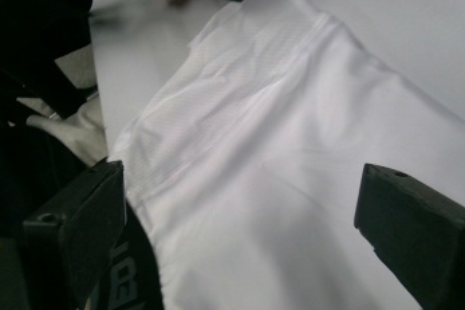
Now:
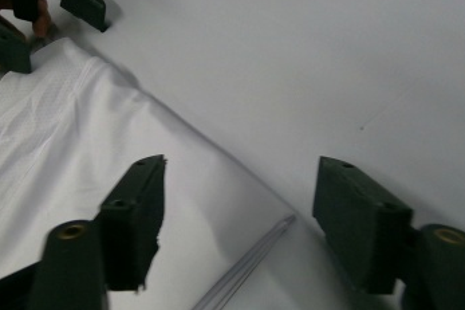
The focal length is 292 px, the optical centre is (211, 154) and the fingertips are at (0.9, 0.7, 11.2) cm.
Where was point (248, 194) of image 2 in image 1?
out of view
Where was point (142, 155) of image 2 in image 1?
[387, 130]
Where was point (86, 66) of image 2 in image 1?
[319, 20]
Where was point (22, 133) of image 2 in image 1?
[239, 77]
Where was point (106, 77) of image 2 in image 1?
[344, 36]
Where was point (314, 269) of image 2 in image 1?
out of view
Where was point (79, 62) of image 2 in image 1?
[310, 14]
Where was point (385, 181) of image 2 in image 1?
out of view
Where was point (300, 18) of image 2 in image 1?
out of view
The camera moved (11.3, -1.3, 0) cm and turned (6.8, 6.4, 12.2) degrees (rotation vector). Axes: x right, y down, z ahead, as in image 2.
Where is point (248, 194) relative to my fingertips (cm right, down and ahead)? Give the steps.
In image 1: out of view, so can't triangulate
Depth ≈ 12.8 cm
Right of the camera = (x - centre x) * depth / focal length = (248 - 211) * 12.8 / 292 = 1.6 cm
Down from the camera = (y - centre y) * depth / focal length = (194 - 154) * 12.8 / 292 = 1.8 cm
From the fingertips = (right, down, depth) - fingertips = (1.6, 1.8, 12.8) - (0.9, 0.7, 11.2) = (0.7, 1.1, 1.6) cm
Is that point where the fingertips would close? maybe
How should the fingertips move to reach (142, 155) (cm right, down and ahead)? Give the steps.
In image 1: (387, 130)
Lens distortion: small
Corrected for the turn = (387, 130) rotated by (-6.8, -6.4, -12.2) degrees = (339, 134)
Parallax in x = 339 - 142 = 197 px
Pixels from centre = 339 - 211 = 128 px
Depth = (focal length * move right - pixels from centre * move ahead) / parallax = (292 * 11.3 - 128 * 0) / 197 = (3299.6 - 0) / 197 = 3299.6 / 197 = 16.7 cm
Right of the camera = (x - centre x) * depth / focal length = (142 - 211) * 16.7 / 292 = -3.9 cm
Down from the camera = (y - centre y) * depth / focal length = (155 - 154) * 16.7 / 292 = 0.1 cm
From the fingertips = (right, down, depth) - fingertips = (-3.9, 0.1, 16.7) - (0.9, 0.7, 11.2) = (-4.8, -0.6, 5.5) cm
Is that point where the fingertips would close? no
